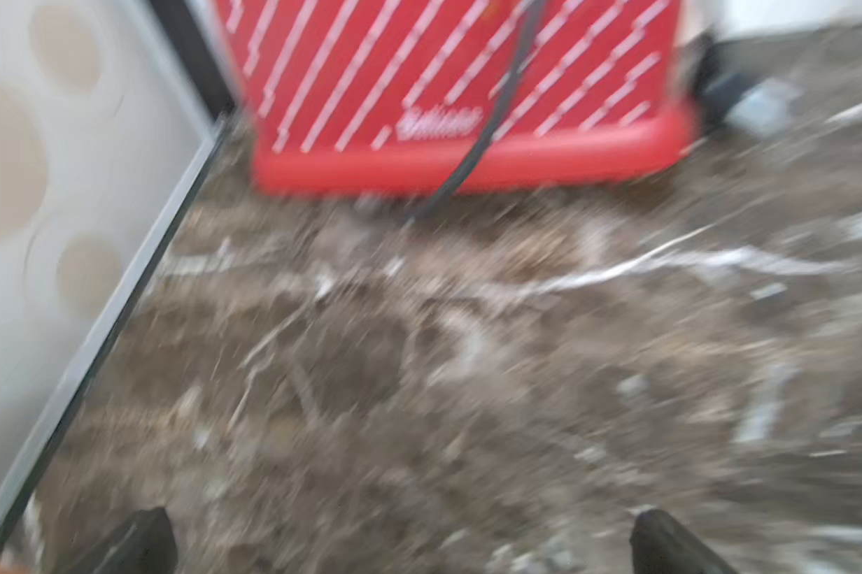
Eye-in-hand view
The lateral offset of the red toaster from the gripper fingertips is 0.9 inches to the right.
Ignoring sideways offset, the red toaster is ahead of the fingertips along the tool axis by 7.7 inches.
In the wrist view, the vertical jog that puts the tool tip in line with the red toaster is 3.4 inches up.
